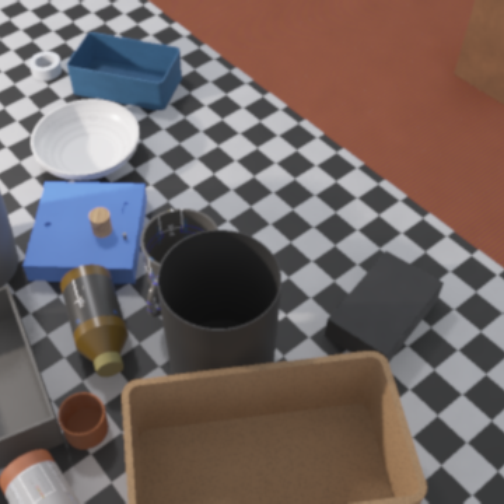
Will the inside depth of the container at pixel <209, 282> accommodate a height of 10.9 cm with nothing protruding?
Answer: Yes
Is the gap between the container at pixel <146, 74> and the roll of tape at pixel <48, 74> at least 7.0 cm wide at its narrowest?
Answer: No
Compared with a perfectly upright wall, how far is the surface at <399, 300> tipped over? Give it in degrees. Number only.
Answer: 90
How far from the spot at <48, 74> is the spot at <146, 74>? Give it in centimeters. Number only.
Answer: 15.3
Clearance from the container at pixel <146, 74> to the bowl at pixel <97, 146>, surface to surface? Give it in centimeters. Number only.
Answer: 4.3
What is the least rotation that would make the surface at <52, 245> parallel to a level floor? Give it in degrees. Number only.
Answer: 0
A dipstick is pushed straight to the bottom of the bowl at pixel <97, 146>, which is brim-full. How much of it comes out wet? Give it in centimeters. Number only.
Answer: 3.6
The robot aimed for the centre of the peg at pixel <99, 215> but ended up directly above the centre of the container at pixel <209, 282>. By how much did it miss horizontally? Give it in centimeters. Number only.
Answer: 23.2
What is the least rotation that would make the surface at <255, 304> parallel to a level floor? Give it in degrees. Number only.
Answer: 89
